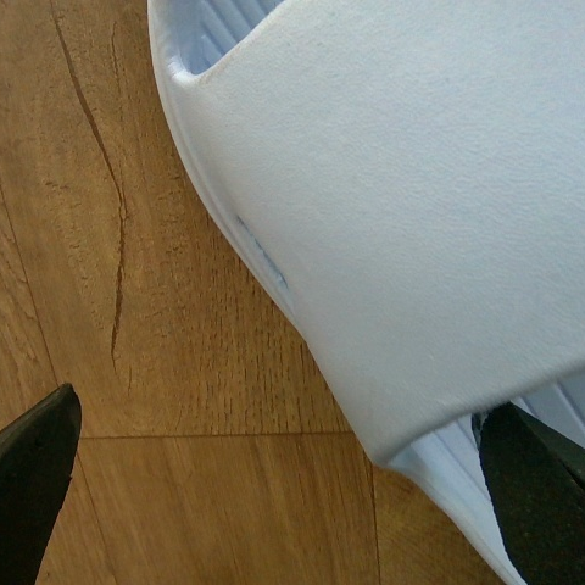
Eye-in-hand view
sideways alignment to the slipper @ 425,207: Right: 2.0 centimeters.
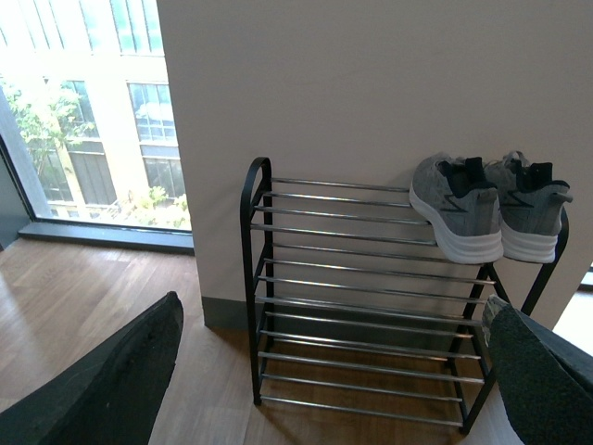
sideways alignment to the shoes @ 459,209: Right: 20.7 centimeters.
